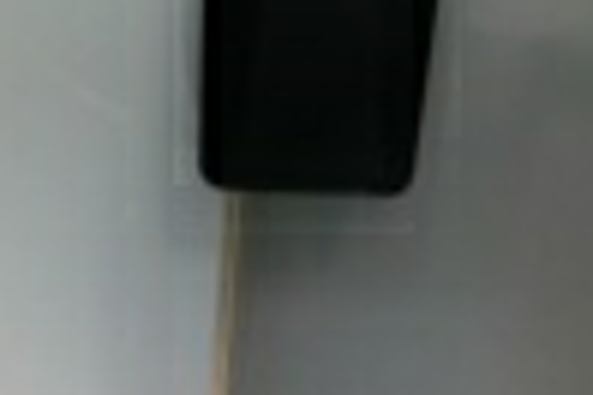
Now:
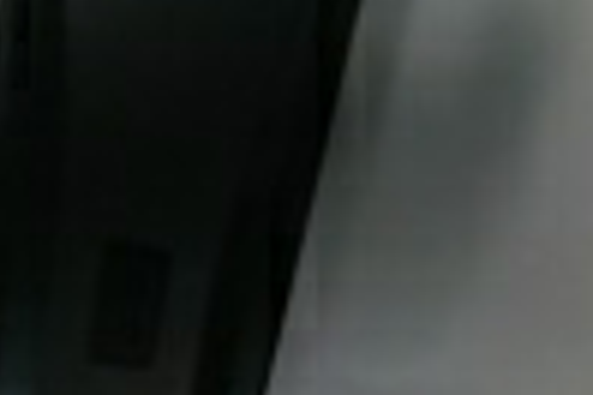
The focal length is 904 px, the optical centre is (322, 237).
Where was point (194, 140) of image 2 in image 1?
out of view
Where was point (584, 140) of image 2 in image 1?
out of view
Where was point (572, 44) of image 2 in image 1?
out of view
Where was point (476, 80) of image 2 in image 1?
out of view
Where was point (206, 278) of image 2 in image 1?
out of view
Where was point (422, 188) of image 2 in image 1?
out of view
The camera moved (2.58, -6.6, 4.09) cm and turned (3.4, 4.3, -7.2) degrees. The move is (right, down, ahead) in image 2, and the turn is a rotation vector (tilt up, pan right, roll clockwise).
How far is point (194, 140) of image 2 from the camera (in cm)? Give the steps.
Match in image 1: out of view, so can't triangulate
Depth by eye: about 13.3 cm
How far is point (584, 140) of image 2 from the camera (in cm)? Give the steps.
Match in image 1: out of view, so can't triangulate
Depth by eye: about 18.6 cm
